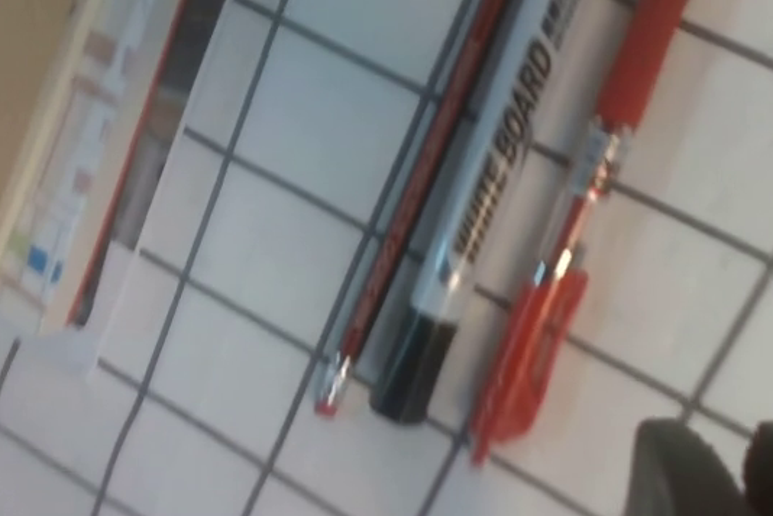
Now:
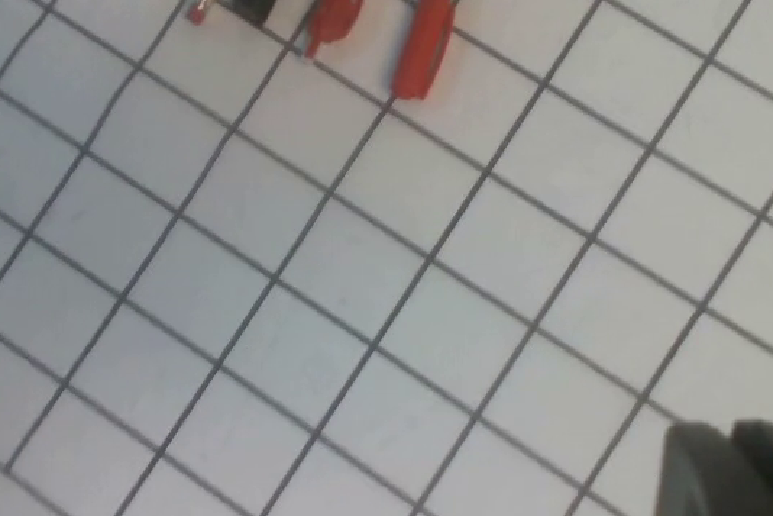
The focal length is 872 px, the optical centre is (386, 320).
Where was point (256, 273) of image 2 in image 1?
out of view
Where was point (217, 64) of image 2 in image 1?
[367, 464]
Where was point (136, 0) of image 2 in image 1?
[248, 378]
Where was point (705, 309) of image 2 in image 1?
out of view
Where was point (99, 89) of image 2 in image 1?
[224, 496]
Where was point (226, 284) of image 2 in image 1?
out of view
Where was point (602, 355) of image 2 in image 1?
out of view
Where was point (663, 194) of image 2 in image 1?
out of view
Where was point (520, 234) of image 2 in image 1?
out of view
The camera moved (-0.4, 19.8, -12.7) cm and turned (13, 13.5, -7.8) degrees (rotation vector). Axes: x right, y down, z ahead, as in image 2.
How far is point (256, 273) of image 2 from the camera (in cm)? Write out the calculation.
Match in image 1: out of view, so can't triangulate
Depth: about 34.9 cm
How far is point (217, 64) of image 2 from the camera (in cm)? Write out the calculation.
Match in image 1: (367, 464)
Lens distortion: small
With the camera's turn undone = (367, 464) rotated by (-13, -13.5, 7.8) degrees = (111, 670)
Shift in y = 670 - 64 = 606 px
Pixels from centre = 670 - 320 = 350 px
Depth = (focal length * move down - pixels from centre * move ahead) / shift = (872 * 19.8 - 350 * (-12.7)) / 606 = (17265.6 - (-4445)) / 606 = 21710.6 / 606 = 35.8 cm
